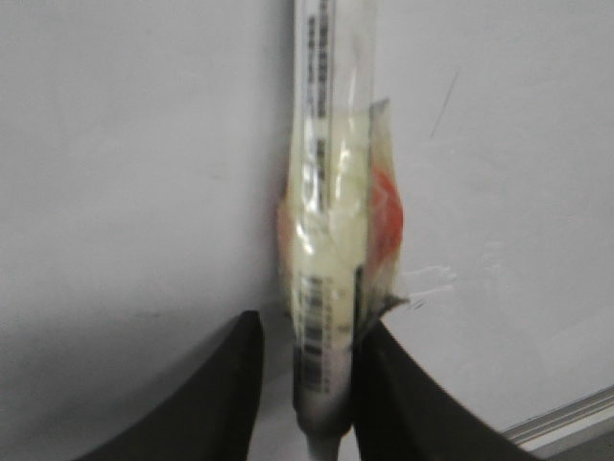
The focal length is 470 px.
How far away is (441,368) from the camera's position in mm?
152

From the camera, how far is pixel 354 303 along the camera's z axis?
0.290 ft

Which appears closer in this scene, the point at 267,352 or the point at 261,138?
the point at 261,138

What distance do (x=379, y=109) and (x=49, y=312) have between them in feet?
0.298

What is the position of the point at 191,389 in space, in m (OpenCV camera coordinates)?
(-0.019, 0.029, 0.078)

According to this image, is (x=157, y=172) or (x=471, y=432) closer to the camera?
(x=471, y=432)

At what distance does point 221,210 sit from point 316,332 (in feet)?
0.130

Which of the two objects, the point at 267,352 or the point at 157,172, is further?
the point at 267,352

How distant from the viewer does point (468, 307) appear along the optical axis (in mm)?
144

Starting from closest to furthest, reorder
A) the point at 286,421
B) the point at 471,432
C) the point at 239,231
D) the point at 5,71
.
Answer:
the point at 471,432 < the point at 5,71 < the point at 239,231 < the point at 286,421

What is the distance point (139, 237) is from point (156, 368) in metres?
0.037

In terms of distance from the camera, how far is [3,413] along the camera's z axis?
11.8cm

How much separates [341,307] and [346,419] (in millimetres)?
26

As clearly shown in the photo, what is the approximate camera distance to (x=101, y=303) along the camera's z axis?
0.378 ft

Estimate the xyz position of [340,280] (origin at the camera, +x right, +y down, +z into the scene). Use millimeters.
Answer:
(6, 13, 86)

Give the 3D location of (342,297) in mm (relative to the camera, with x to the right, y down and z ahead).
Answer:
(6, 16, 87)

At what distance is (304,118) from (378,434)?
58mm

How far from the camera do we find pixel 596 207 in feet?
0.461

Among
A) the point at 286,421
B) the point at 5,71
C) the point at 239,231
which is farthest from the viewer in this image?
the point at 286,421

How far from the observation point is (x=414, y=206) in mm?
125

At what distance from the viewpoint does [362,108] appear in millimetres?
82

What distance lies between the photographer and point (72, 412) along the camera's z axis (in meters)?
0.123
